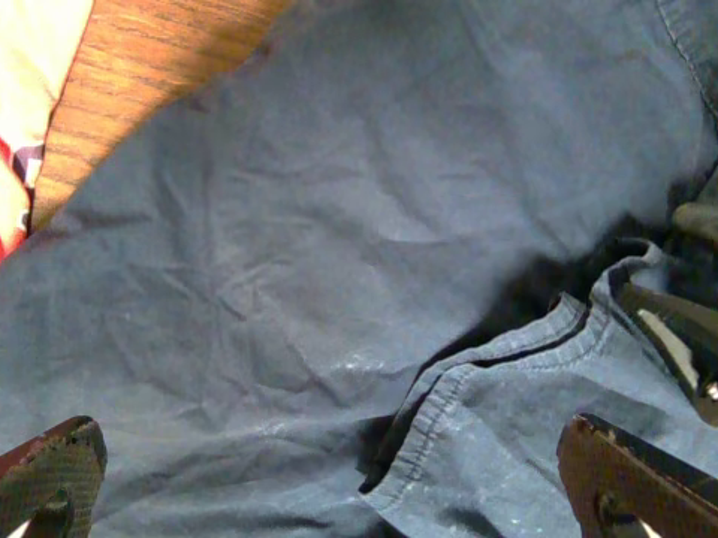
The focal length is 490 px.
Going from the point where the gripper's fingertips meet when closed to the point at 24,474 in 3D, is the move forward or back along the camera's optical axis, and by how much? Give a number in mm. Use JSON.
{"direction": "back", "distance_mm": 26}

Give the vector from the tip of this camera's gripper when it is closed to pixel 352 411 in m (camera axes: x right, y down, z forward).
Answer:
(0.002, 0.046, 0.178)

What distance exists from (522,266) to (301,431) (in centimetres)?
15.6

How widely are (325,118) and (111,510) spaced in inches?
9.18

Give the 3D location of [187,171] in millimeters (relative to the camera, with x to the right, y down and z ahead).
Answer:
(-83, -47, 231)

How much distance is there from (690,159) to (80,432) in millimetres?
343

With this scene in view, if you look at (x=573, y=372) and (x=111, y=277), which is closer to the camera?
(x=111, y=277)

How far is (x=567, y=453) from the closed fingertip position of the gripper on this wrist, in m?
0.05

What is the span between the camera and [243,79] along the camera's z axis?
0.23 meters

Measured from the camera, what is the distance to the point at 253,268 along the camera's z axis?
0.25m

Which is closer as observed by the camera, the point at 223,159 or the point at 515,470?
the point at 223,159

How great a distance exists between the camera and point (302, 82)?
238mm

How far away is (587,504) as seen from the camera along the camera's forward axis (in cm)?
8.9

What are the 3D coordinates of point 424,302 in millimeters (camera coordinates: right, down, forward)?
(36, 19, 273)

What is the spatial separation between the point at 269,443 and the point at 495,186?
7.43 inches

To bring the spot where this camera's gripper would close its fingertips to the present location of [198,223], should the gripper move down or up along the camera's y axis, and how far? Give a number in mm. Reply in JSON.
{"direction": "up", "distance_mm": 56}

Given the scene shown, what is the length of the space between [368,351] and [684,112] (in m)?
0.23

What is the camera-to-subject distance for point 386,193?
258 mm

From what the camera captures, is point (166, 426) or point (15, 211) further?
point (166, 426)

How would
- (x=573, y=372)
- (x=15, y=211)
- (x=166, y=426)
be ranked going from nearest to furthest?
(x=15, y=211) < (x=166, y=426) < (x=573, y=372)

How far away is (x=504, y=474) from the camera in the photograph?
280mm

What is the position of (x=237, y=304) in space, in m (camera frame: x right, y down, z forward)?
(-0.063, 0.018, 0.248)

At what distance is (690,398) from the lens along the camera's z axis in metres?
0.24

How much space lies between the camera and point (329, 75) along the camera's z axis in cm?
24.1

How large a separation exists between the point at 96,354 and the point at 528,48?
10.58 inches

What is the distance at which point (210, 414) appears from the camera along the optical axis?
9.98 inches

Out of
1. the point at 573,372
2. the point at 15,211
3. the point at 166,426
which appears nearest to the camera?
the point at 15,211
